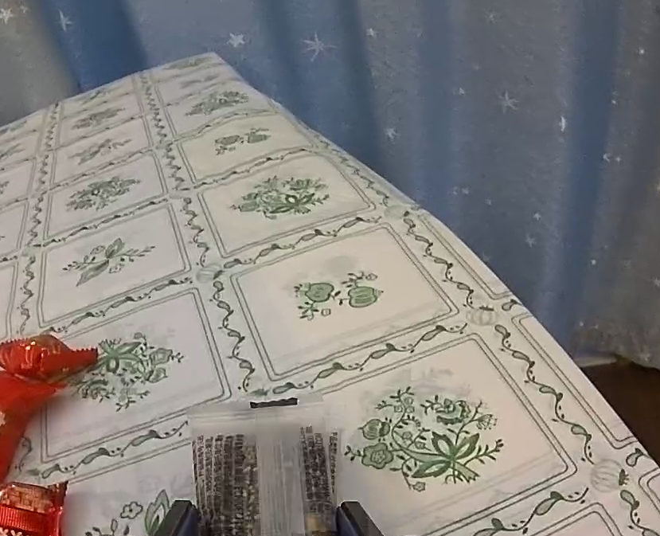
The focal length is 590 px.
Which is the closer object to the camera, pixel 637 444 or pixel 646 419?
pixel 637 444

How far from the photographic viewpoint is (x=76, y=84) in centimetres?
61.3

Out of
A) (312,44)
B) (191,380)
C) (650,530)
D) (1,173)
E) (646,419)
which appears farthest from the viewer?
(646,419)

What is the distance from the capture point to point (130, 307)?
0.280 m

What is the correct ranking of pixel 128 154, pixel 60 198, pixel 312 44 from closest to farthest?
1. pixel 60 198
2. pixel 128 154
3. pixel 312 44

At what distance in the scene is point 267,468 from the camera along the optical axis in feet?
0.454

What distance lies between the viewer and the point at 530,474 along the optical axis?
0.601 ft

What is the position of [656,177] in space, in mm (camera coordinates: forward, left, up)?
(893, -550, 173)

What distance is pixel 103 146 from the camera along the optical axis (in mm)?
453

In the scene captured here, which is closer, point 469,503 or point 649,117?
point 469,503

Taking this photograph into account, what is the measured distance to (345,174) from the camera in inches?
13.68

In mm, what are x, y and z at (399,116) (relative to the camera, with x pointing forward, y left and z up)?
(755, -91, 197)

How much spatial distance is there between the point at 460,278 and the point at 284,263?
3.33 inches

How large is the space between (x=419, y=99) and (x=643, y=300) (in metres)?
0.636

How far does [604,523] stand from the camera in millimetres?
164

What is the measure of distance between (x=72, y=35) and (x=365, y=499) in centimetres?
63.5

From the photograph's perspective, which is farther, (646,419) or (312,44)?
(646,419)

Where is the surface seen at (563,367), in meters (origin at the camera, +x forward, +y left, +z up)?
(0.217, -0.091, -0.036)

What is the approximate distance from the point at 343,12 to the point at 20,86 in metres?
0.386

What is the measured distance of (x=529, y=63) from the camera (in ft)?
2.208

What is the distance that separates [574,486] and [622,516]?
0.066ft

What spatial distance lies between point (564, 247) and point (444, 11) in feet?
1.264

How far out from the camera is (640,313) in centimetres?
106.1
